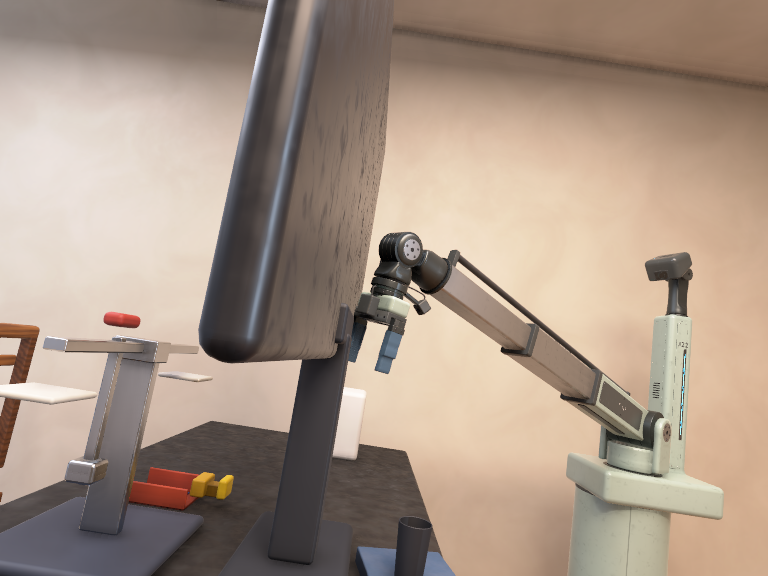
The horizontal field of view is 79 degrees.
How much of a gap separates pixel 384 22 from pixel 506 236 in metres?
1.536

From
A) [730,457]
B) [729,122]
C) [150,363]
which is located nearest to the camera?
[150,363]

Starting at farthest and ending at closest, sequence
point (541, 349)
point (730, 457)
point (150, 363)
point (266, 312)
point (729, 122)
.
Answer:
point (729, 122)
point (730, 457)
point (541, 349)
point (150, 363)
point (266, 312)

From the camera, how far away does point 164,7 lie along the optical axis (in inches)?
87.29

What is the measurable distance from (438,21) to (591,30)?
0.681 meters

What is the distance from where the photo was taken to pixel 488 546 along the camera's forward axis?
1900 millimetres

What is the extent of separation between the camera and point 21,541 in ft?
2.129

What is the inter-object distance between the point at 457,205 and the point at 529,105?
0.608m

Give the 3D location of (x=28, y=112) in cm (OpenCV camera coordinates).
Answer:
(-163.5, -80.7, 212.4)

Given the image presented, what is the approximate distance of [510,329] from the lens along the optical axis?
1.032 meters

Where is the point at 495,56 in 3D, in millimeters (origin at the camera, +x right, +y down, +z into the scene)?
(536, -1113, 2221)

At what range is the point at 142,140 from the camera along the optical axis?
83.38 inches

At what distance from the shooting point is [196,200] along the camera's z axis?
208.3 cm

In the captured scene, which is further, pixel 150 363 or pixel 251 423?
pixel 251 423

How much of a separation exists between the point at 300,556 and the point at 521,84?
2.187 m

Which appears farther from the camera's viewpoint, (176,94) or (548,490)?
(176,94)

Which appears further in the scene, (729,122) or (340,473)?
(729,122)

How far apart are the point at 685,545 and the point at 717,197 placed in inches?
60.42

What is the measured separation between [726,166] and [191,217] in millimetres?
2484

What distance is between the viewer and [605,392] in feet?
4.087

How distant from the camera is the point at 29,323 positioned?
198.6 centimetres

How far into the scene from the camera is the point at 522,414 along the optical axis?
1.980m

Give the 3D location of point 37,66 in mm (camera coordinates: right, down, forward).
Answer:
(-1618, -1035, 2158)
